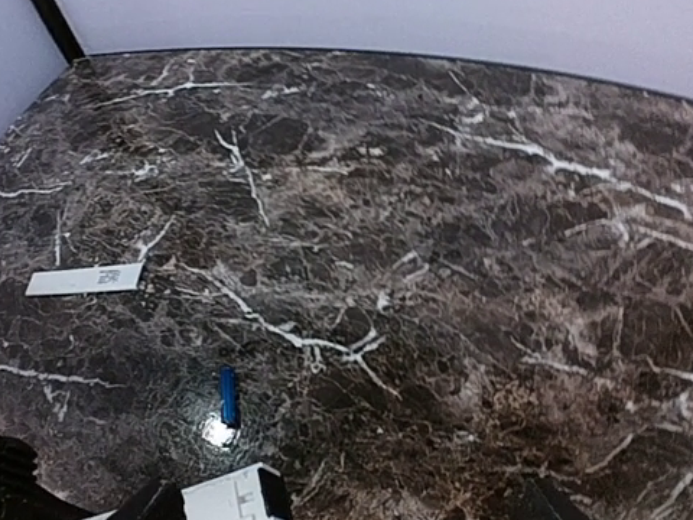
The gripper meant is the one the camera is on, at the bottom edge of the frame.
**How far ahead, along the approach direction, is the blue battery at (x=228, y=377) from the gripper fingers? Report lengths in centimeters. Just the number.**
21.4

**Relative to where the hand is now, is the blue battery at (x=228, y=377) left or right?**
left

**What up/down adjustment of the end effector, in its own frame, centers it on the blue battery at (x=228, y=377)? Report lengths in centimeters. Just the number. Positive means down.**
14.3

